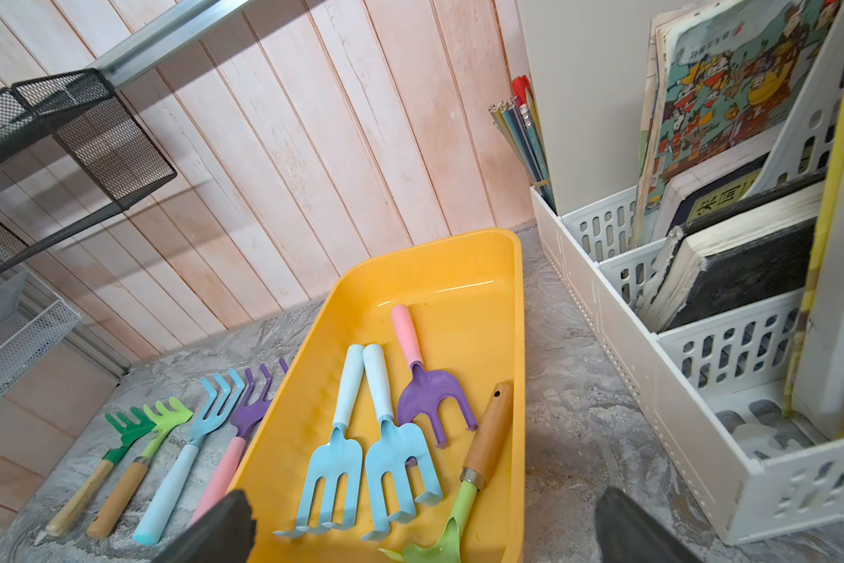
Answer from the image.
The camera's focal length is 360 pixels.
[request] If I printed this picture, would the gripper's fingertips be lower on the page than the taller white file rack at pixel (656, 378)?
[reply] yes
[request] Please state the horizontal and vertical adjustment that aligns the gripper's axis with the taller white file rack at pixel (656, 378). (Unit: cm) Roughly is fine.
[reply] right: 15 cm, down: 6 cm
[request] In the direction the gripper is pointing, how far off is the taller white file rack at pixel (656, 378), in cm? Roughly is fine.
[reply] 13 cm
